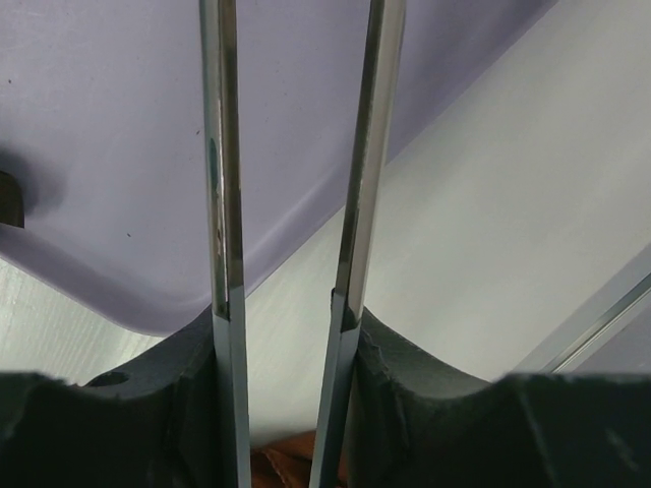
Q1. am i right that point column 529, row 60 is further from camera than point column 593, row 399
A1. Yes

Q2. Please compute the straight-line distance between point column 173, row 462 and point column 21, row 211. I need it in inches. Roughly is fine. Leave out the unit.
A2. 5

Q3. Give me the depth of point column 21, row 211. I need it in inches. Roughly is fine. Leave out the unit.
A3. 6

